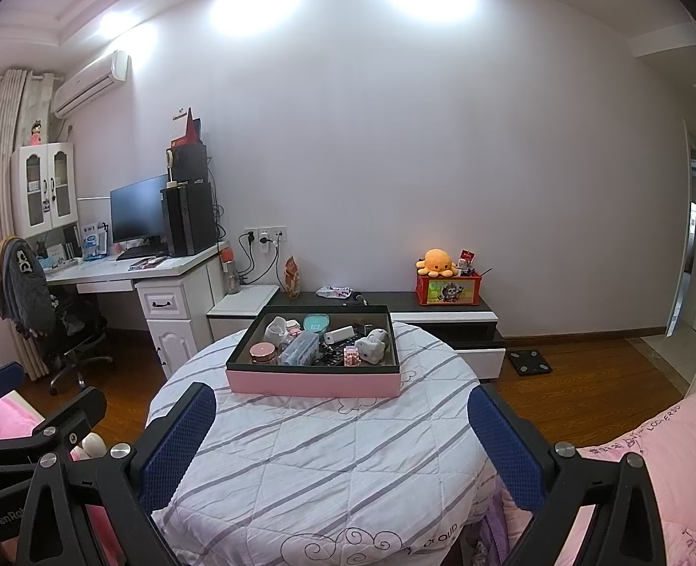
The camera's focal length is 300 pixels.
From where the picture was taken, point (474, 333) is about 1411 millimetres away.
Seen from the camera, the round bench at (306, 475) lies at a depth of 308 millimetres.
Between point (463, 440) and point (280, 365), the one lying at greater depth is point (280, 365).
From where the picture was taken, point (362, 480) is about 300 millimetres away.
